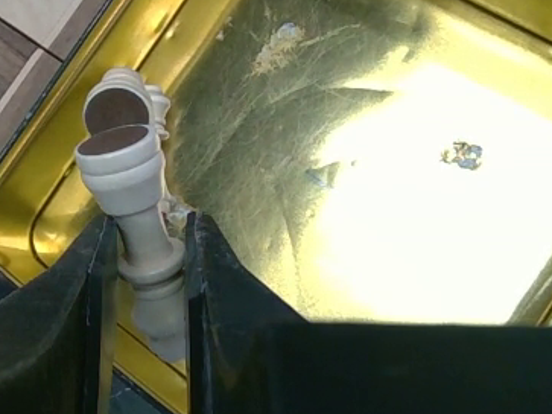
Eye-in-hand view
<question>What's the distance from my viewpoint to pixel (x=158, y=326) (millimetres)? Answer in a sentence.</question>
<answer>The z-distance from the camera to pixel (x=158, y=326) is 148 millimetres.</answer>
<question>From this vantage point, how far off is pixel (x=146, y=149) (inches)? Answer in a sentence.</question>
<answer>The z-distance from the camera to pixel (x=146, y=149) is 5.1 inches.</answer>
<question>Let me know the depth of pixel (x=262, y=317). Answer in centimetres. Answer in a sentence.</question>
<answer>From where the picture was taken, pixel (x=262, y=317) is about 8.9 centimetres away.</answer>
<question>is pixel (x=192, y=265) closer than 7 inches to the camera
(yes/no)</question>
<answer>yes</answer>
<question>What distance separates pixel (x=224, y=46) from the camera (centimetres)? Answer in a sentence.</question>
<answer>Pixel (x=224, y=46) appears at a camera distance of 25.1 centimetres.</answer>
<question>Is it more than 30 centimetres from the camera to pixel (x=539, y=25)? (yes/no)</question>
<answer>no</answer>
